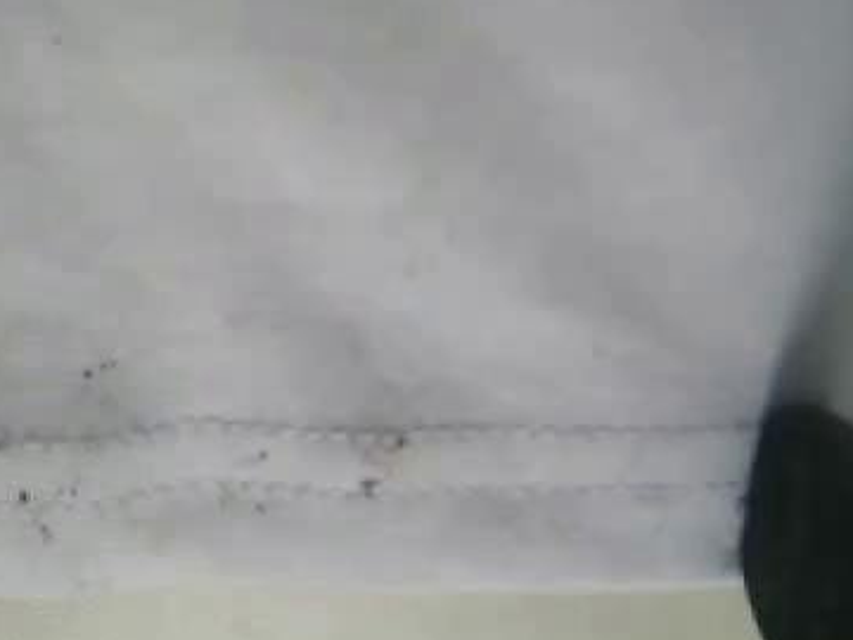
the stitched hem seen at (x=311, y=468) depth = 4.7 inches
